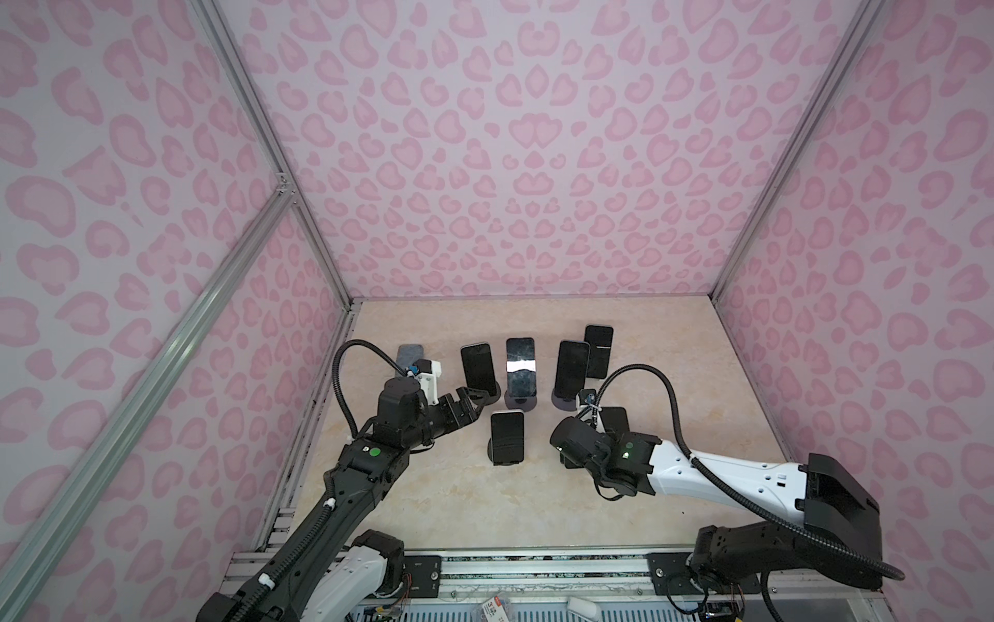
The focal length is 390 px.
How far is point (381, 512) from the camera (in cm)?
82.8
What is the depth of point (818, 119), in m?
0.83
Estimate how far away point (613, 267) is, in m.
1.19
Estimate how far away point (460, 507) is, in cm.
83.5
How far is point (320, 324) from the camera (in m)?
1.13
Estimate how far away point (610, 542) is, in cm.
79.8
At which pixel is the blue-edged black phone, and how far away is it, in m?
(571, 375), 0.916 m
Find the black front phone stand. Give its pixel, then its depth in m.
(496, 463), 0.860 m
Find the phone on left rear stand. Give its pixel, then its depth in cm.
(478, 361), 91.3 cm
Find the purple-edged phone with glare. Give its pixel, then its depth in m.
(521, 364), 0.942 m
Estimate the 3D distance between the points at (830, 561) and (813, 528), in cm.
6.5
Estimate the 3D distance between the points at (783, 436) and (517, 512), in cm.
70.7
